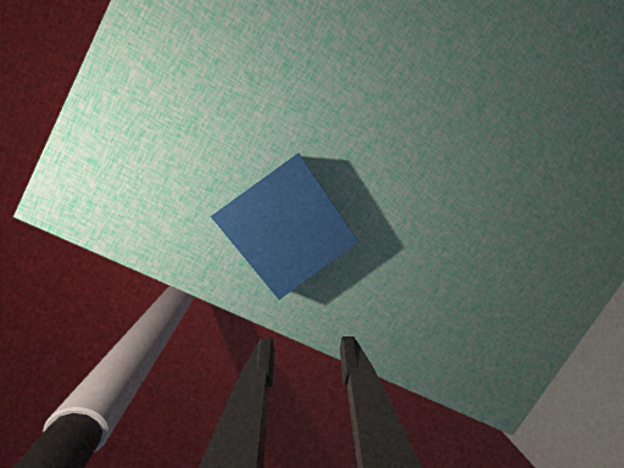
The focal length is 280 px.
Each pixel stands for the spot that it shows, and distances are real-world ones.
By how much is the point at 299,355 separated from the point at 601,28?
1.50m

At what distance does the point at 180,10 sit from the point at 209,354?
139.8 cm

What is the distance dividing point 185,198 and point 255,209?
115mm

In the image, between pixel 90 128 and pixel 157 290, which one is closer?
pixel 90 128

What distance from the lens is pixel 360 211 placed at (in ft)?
1.48

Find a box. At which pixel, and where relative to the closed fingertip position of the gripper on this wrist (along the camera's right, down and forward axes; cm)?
(285,227), offset (-3.4, -5.9, 25.4)

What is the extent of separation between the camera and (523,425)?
0.59 meters

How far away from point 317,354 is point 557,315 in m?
1.14

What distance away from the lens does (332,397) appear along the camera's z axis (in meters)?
1.55

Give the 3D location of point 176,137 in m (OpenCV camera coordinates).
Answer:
(-0.188, -0.134, 0.389)

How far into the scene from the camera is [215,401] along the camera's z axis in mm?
1447

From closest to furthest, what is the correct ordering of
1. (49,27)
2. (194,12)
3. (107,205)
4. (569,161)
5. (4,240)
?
(194,12) → (107,205) → (569,161) → (49,27) → (4,240)

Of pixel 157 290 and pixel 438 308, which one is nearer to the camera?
pixel 438 308

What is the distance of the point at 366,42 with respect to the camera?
40.2 cm

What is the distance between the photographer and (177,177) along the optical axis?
39.9 cm

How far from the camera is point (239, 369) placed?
143.2 centimetres

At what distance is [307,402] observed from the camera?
1.53m

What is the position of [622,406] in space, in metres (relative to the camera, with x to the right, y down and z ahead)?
(0.532, 0.296, 0.482)
